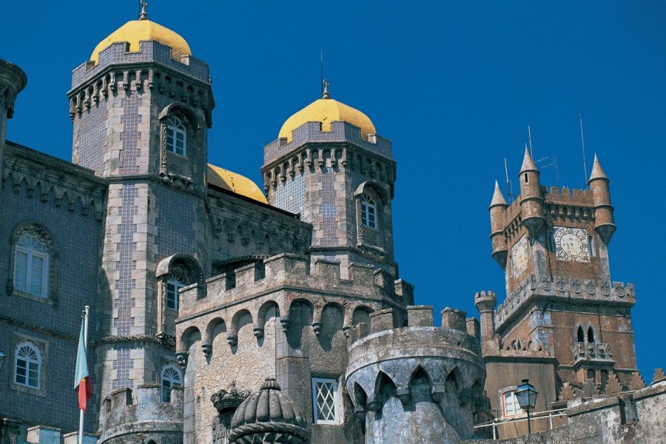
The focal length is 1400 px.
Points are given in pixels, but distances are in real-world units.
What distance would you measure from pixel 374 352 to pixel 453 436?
278 cm

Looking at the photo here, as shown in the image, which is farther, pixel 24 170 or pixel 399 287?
pixel 24 170

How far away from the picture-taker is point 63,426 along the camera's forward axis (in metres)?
42.5

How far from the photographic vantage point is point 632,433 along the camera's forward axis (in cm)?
2648

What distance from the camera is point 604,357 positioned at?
252 ft

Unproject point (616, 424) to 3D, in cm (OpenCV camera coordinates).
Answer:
(547, 390, 2689)

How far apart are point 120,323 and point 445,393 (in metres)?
14.7

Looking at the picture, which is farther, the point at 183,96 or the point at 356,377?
the point at 183,96

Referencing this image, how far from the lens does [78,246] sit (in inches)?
1790

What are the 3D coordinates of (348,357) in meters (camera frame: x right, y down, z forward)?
(0.40, 3.40, 34.91)

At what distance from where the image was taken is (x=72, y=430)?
42625mm

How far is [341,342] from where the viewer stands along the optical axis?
3562 centimetres

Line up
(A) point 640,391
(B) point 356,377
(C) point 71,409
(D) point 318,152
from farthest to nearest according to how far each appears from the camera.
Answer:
(D) point 318,152 > (C) point 71,409 > (B) point 356,377 > (A) point 640,391

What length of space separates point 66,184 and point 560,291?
40214 millimetres

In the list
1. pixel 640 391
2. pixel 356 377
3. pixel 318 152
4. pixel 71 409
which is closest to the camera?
pixel 640 391

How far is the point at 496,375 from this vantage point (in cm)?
6594

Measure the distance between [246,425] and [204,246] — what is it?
18.5 metres

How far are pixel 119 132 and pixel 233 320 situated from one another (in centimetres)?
1355

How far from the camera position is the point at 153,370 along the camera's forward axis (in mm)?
43875

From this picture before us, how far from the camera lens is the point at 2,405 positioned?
41.2m

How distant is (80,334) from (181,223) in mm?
6371

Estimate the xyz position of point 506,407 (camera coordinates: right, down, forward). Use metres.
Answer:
(7.76, 8.29, 62.41)

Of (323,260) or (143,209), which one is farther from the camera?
(143,209)
